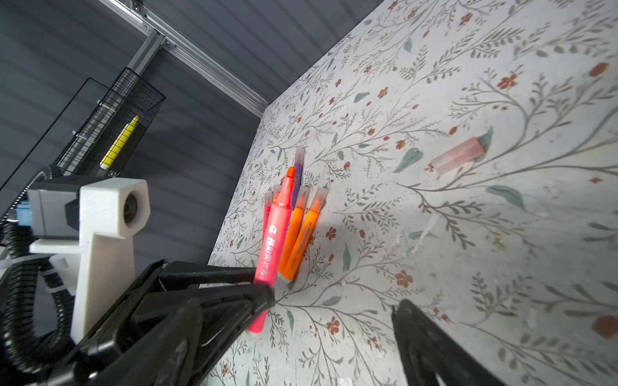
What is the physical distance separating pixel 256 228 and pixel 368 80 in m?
0.329

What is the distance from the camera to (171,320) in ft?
0.255

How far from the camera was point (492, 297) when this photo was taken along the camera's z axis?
5.50 inches

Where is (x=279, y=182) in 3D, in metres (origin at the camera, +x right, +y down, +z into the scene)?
(-0.043, -0.015, 0.457)

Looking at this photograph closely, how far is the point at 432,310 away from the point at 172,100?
77.2 centimetres

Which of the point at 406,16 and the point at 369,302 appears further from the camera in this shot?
the point at 406,16

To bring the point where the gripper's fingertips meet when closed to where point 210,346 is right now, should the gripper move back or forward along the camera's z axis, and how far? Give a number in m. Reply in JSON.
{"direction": "forward", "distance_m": 0.049}

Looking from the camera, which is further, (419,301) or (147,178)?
(147,178)

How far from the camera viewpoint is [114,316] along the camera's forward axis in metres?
0.127

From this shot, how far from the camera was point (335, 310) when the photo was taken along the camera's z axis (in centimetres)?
22.7

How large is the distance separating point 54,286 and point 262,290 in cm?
12.7

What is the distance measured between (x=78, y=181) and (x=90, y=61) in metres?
0.664

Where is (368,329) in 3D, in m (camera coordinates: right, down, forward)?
(0.062, 0.116, 0.193)

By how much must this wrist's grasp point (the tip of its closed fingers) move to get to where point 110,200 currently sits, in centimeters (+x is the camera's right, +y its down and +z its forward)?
(-10.5, -4.5, 2.5)

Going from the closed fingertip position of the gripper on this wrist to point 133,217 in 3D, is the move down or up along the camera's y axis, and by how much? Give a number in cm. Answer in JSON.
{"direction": "up", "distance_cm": 3.4}

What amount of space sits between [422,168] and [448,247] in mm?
77

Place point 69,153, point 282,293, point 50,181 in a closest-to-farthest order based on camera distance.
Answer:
point 50,181
point 282,293
point 69,153

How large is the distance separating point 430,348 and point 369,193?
0.633ft

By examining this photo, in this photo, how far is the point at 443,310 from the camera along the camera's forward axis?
0.157 meters

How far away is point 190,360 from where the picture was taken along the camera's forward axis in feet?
0.281

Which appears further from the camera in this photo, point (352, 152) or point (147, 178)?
point (147, 178)

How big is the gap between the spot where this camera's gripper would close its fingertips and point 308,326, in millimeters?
177

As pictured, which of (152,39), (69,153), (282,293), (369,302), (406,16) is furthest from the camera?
(152,39)

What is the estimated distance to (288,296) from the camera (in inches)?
11.52

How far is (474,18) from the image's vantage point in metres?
0.236

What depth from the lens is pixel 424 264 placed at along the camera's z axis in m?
0.179

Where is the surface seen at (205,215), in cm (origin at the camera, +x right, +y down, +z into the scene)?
(-28.8, 7.3, 66.4)
